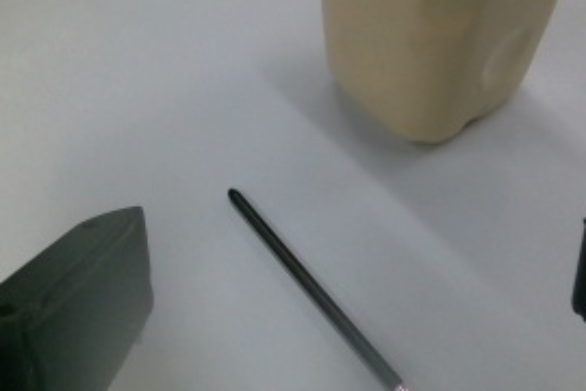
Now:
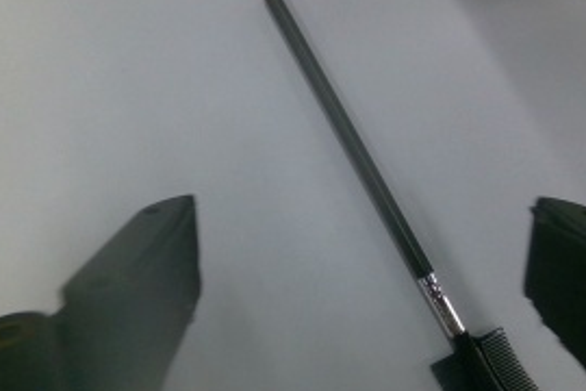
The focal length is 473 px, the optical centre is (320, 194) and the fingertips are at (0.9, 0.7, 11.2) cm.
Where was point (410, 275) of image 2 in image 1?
[383, 389]
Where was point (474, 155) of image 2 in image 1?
[412, 282]
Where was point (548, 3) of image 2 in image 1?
[434, 166]
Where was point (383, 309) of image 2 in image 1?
out of view
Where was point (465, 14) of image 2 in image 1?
[379, 184]
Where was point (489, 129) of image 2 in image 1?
[419, 262]
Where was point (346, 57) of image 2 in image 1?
[298, 228]
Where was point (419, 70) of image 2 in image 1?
[355, 228]
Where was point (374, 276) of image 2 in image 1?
out of view
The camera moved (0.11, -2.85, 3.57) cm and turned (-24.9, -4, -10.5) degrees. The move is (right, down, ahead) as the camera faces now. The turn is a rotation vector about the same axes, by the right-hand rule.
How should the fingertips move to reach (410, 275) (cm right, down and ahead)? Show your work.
In image 1: (383, 389)
Lens distortion: small
Corrected for the turn = (383, 389) rotated by (24.9, 4, 10.5) degrees = (395, 186)
Parallax in y = 186 − 275 = -89 px
Pixels from centre = 186 − 194 = -8 px
Depth = (focal length × move down − pixels from centre × move ahead) / parallax = (473 × (-2.85) − (-8) × 3.57) / (-89) = (-1348.05 − (-28.56)) / (-89) = -1319.49 / (-89) = 14.8 cm
Right of the camera = (x − centre x) × depth / focal length = (410 − 320) × 14.8 / 473 = 2.8 cm
Down from the camera = (y − centre y) × depth / focal length = (275 − 194) × 14.8 / 473 = 2.5 cm
From the fingertips = (right, down, depth) − fingertips = (2.8, 2.5, 14.8) − (0.9, 0.7, 11.2) = (1.9, 1.8, 3.6) cm
Between the fingers? no
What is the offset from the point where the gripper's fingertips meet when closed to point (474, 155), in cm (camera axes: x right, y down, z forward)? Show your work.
In image 1: (412, 282)
Lens distortion: small
Corrected for the turn = (412, 282) rotated by (24.9, 4, 10.5) degrees = (449, 93)
Parallax in y = 93 − 155 = -62 px
Pixels from centre = 93 − 194 = -101 px
Depth = (focal length × move down − pixels from centre × move ahead) / parallax = (473 × (-2.85) − (-101) × 3.57) / (-62) = (-1348.05 − (-360.57)) / (-62) = -987.48 / (-62) = 15.9 cm
Right of the camera = (x − centre x) × depth / focal length = (474 − 320) × 15.9 / 473 = 5.2 cm
Down from the camera = (y − centre y) × depth / focal length = (155 − 194) × 15.9 / 473 = -1.3 cm
From the fingertips = (right, down, depth) − fingertips = (5.2, -1.3, 15.9) − (0.9, 0.7, 11.2) = (4.3, -2.0, 4.7) cm
Between the fingers? no
